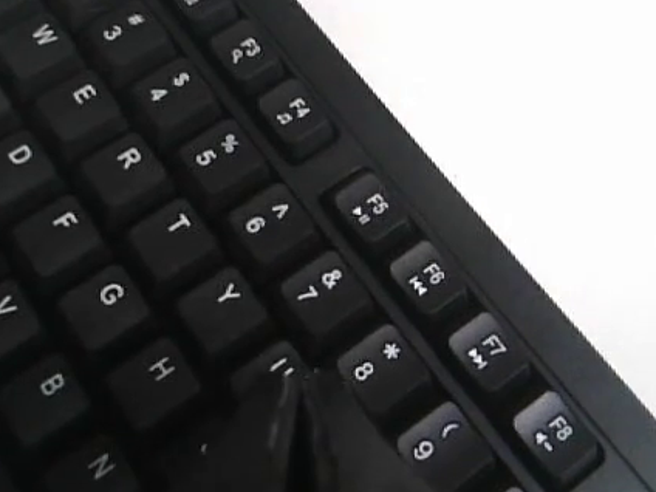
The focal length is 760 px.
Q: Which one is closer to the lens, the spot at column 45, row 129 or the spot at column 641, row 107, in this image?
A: the spot at column 45, row 129
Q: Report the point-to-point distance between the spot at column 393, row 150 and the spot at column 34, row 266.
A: approximately 7.9 centimeters
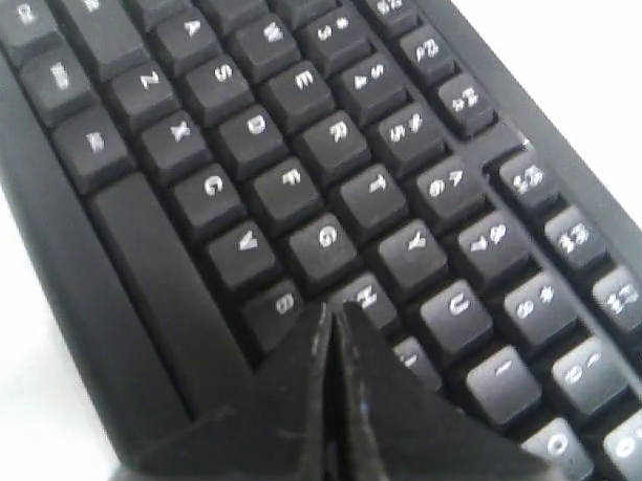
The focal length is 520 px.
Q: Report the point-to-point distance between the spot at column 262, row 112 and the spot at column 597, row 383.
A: approximately 10.9 centimeters
